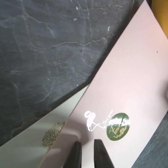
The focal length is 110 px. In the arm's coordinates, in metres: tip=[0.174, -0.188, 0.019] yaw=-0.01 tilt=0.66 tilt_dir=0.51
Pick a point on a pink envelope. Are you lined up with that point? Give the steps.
Pink envelope: pixel (132, 86)
Going straight down, the gripper lands at: (86, 147)
Error right in the picture ≈ 0.055 m
Error up in the picture ≈ 0.046 m
Picture right, in the arm's axes = (cos(yaw), sin(yaw)) = (cos(-0.01), sin(-0.01)) = (1.000, -0.010)
Picture up, in the arm's axes = (-sin(yaw), cos(yaw)) = (0.010, 1.000)
Move = error right × picture right + error up × picture up = 0.055 × (1.000, -0.010) + 0.046 × (0.010, 1.000) = (0.055, 0.045) m
Target = tip + move = (0.174, -0.188) + (0.055, 0.045) = (0.229, -0.143) m
Length of the move = √(0.055² + 0.045²) = 0.071 m
Lined up (within 0.02 m)? 0.071 ≥ 0.02, so no
